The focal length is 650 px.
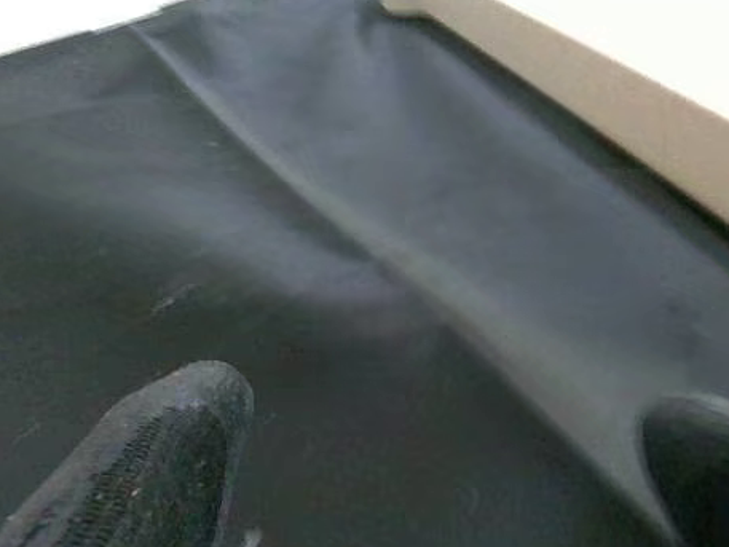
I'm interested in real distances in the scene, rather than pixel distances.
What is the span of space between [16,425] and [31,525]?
0.187 meters

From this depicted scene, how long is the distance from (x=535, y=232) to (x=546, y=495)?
0.120 metres

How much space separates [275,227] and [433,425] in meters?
0.126

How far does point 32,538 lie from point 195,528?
0.071 ft

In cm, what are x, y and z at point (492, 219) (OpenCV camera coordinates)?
(5.4, -2.3, 27.3)

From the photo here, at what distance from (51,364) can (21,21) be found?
0.389 m

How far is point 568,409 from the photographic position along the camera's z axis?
0.630 feet

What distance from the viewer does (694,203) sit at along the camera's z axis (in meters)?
0.253

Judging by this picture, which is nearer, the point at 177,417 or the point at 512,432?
the point at 177,417

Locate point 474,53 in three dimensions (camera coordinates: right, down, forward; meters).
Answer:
(0.066, -0.130, 0.387)

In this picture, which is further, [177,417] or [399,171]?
[399,171]

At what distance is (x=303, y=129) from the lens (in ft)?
1.150

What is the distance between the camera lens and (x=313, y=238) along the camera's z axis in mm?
277

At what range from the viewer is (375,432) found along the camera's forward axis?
19.9 centimetres

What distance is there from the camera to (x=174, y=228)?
291 mm

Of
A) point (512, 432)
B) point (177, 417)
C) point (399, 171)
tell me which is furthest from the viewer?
point (399, 171)

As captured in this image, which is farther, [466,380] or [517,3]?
[517,3]

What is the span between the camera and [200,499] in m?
0.081

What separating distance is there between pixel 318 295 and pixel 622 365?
0.113 metres

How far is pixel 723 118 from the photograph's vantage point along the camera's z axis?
23.0cm

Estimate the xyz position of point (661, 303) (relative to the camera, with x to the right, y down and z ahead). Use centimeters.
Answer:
(10.1, 1.0, 21.5)

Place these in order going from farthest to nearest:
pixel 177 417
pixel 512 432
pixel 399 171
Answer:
pixel 399 171 > pixel 512 432 > pixel 177 417

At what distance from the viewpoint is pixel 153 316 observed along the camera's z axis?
0.857 ft
